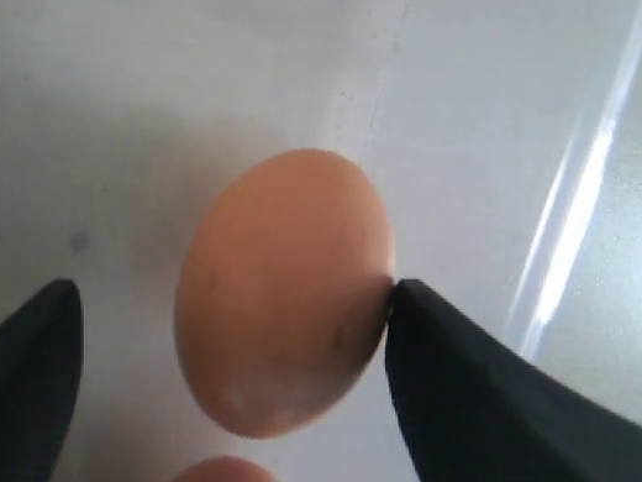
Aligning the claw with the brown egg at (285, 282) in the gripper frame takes 0.3 in to the right and 0.6 in up.
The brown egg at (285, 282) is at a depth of 4.2 in.
